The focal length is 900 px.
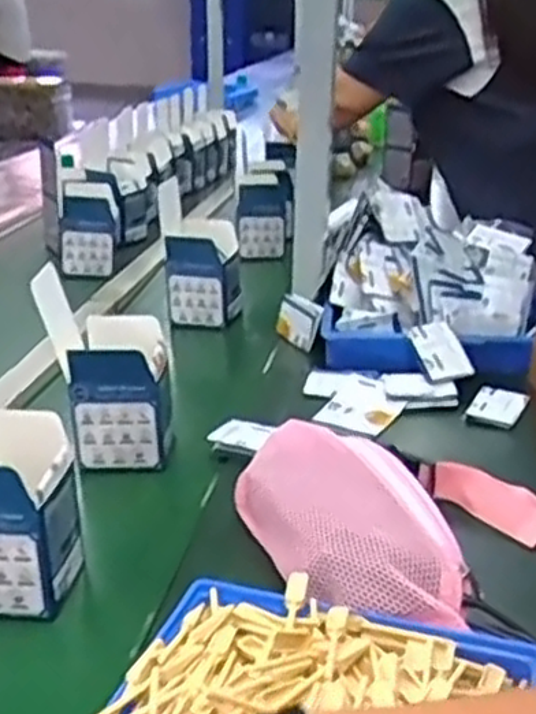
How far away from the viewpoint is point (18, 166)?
189.8 cm

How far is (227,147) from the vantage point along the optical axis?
207.1 centimetres

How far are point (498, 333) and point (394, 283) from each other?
5.67 inches

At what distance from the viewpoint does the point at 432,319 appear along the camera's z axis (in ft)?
3.373

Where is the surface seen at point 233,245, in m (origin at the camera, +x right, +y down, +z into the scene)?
(-0.046, -0.150, 1.227)

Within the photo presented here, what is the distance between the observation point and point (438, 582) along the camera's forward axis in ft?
1.916

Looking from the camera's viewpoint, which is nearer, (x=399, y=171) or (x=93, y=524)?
(x=93, y=524)

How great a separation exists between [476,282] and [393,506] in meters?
0.476

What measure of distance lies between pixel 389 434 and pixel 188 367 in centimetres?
36.1

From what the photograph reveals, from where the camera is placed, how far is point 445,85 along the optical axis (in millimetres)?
1511

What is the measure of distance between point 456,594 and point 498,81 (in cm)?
105.1

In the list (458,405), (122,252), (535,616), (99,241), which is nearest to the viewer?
(535,616)

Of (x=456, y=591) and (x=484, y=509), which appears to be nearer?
(x=456, y=591)

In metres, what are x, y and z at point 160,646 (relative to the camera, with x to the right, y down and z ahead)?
(-0.064, 0.173, 0.530)

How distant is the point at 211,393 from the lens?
1221 mm

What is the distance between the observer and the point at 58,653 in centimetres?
66.6

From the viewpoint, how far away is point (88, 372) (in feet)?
2.655

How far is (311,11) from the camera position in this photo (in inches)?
44.05

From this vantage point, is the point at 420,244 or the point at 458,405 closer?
the point at 458,405

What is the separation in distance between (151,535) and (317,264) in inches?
17.07

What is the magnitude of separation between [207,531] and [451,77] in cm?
101.2

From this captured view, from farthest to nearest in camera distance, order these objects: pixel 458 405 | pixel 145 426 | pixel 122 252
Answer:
pixel 122 252 → pixel 458 405 → pixel 145 426

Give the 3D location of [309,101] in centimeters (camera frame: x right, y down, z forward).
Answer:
(5.2, -31.1, 111.8)
